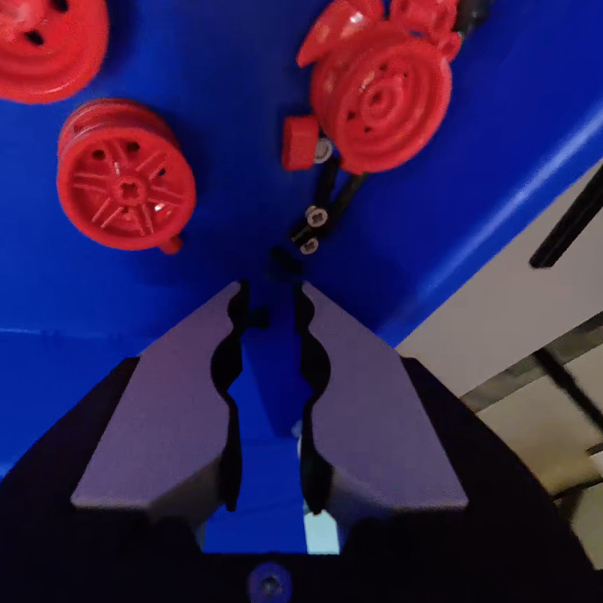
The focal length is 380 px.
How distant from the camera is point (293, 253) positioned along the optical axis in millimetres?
153

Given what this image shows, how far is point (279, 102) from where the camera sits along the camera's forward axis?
0.359ft

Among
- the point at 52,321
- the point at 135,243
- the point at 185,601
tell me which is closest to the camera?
the point at 185,601

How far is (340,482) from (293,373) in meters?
0.095

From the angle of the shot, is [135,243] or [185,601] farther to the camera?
[135,243]

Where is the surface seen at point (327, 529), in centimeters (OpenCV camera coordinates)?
(2.9, 26.0, 42.0)

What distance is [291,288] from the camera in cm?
16.5

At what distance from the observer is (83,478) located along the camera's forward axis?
6.3 centimetres

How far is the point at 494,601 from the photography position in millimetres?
49

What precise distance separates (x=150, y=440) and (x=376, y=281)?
8.6 cm

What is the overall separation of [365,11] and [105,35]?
5.9 cm

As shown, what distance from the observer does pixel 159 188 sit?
0.311 feet

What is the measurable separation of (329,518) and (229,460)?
0.413 m

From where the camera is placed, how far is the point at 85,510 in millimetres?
58

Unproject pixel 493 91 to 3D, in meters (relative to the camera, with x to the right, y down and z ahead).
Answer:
(0.049, -0.054, 0.106)

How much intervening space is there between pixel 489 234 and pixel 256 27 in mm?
78

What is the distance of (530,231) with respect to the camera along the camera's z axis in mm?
186

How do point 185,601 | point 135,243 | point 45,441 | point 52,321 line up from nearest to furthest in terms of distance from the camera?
point 185,601
point 45,441
point 135,243
point 52,321

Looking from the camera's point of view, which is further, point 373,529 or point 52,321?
point 52,321

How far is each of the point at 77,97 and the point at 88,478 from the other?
0.279ft

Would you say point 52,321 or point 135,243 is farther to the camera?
point 52,321

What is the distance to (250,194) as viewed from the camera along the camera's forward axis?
127 millimetres

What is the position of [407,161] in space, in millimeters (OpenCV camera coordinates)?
(32, -43, 124)
